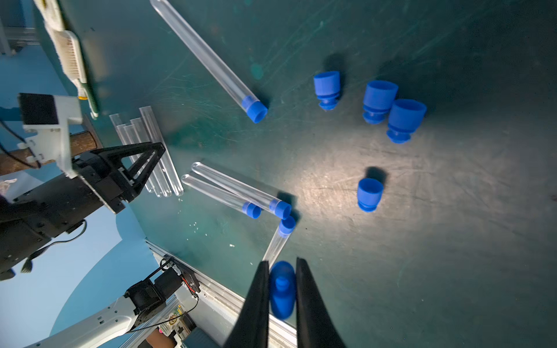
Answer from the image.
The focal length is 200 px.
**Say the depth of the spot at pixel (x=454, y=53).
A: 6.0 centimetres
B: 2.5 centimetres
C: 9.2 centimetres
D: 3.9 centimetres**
C: 9.2 centimetres

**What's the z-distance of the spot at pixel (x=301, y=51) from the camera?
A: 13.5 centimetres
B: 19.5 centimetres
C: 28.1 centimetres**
A: 13.5 centimetres

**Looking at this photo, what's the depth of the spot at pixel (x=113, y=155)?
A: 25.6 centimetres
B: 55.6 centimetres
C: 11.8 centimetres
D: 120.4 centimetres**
A: 25.6 centimetres

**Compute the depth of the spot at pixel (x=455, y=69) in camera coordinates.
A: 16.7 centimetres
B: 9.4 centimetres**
B: 9.4 centimetres

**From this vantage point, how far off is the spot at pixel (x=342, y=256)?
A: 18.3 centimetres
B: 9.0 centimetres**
A: 18.3 centimetres

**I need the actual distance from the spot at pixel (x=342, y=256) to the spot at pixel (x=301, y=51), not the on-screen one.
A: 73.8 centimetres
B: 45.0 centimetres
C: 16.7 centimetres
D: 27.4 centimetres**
C: 16.7 centimetres

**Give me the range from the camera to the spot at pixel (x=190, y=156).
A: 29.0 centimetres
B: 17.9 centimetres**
A: 29.0 centimetres

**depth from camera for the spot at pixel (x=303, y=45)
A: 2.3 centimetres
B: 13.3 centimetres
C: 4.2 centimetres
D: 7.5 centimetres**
B: 13.3 centimetres

